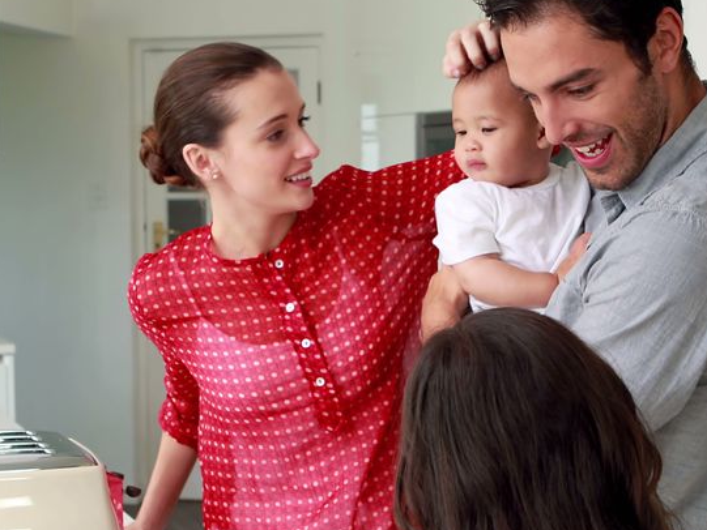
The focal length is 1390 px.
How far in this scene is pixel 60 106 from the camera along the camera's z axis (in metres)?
6.14

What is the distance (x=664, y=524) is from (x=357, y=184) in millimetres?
1093

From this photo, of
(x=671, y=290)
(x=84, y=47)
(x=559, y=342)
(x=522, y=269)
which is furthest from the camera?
(x=84, y=47)

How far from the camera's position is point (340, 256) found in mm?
2093

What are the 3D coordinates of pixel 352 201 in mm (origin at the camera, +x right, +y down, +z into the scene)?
(-2, -98, 2142)

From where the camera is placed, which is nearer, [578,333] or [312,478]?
[578,333]

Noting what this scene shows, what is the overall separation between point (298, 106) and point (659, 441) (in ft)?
2.68

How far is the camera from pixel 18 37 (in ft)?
20.2

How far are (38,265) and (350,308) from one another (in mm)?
4421

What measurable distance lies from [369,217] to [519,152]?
0.85ft

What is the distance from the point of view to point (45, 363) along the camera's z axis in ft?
20.6

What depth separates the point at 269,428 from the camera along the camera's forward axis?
2.07 metres

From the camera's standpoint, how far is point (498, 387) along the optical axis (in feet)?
3.62

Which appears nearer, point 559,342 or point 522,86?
point 559,342

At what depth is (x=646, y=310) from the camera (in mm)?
1379

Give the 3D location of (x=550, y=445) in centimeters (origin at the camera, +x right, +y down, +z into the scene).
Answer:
(16, 14, 110)

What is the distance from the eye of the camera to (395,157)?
212 inches

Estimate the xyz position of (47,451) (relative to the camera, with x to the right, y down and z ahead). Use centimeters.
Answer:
(-39, 24, 179)

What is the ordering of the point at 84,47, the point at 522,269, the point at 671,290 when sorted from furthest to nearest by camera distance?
the point at 84,47
the point at 522,269
the point at 671,290

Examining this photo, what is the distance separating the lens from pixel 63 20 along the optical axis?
600cm

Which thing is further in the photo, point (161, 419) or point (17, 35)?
point (17, 35)

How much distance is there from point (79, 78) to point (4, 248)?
837 millimetres

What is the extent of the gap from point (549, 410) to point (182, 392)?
114 cm
